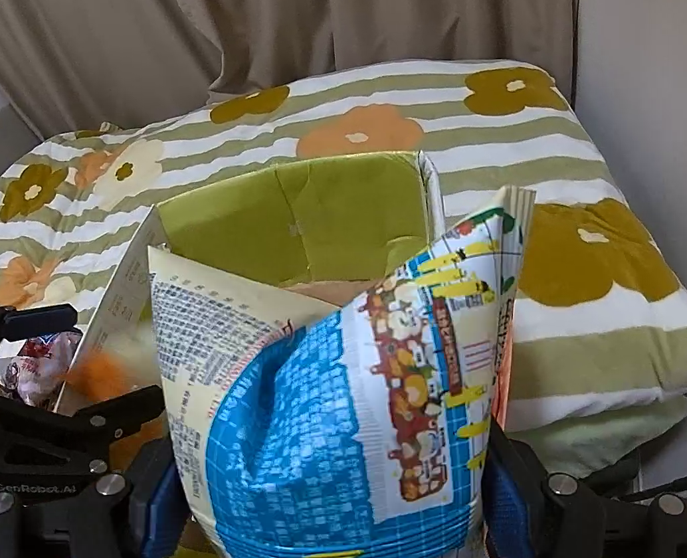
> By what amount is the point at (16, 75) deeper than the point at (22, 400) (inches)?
approximately 32.6 inches
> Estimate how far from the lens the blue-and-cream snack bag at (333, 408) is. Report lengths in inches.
approximately 2.9 inches
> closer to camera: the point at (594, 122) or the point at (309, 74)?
the point at (594, 122)
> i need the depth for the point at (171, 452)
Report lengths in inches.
approximately 3.6 inches
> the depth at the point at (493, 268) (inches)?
approximately 3.3 inches
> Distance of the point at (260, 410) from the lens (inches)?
approximately 3.1 inches
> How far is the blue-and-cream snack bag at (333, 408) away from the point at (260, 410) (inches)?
approximately 0.6 inches
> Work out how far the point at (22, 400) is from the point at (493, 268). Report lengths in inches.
approximately 19.9 inches
